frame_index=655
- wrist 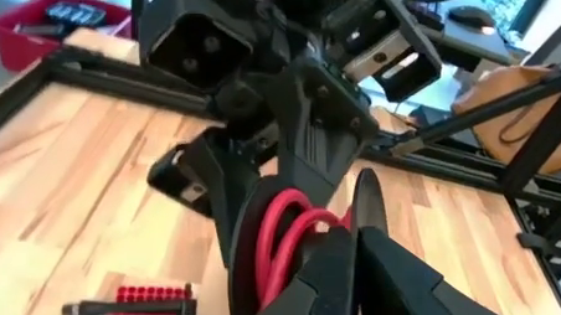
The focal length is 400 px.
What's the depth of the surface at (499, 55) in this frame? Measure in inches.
33.3 inches
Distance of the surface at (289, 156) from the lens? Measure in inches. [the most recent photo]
6.7 inches
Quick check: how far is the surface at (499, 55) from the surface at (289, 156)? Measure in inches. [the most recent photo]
33.6 inches
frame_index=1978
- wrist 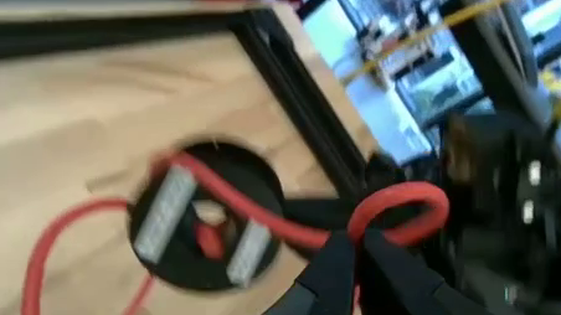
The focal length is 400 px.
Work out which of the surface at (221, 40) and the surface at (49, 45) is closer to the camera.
The surface at (49, 45)
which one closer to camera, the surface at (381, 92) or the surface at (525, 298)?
The surface at (525, 298)
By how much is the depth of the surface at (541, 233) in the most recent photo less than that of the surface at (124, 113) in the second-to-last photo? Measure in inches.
15.0 inches
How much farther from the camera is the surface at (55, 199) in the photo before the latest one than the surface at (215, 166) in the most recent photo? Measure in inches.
9.8 inches
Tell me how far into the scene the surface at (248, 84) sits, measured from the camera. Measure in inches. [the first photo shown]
8.5 inches
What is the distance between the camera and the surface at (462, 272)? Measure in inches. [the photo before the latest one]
19.2 inches
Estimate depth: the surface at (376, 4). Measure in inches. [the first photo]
7.2 inches
